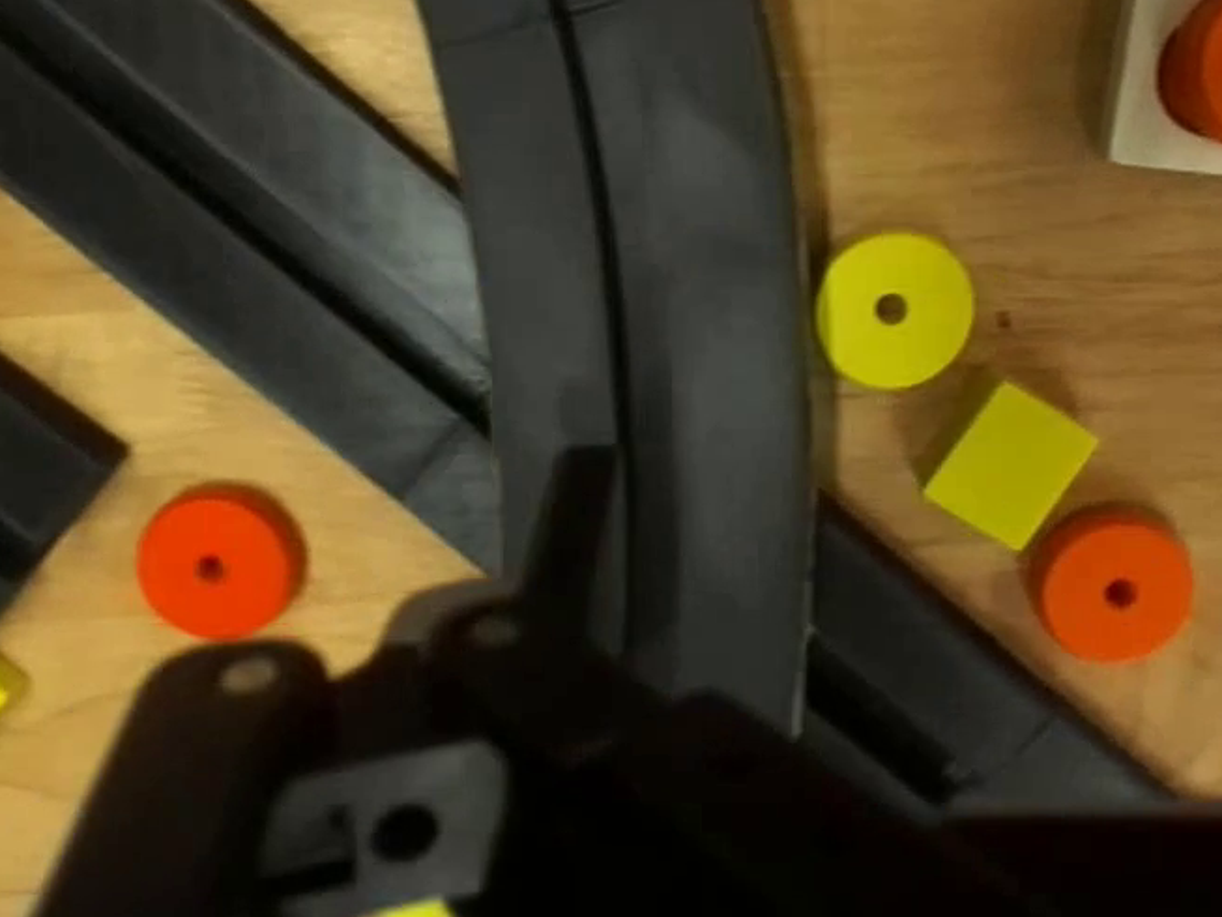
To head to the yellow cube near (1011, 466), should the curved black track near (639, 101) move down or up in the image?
Down
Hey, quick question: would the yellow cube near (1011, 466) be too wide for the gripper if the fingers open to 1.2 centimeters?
Yes
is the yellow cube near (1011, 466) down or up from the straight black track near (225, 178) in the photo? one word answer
Down
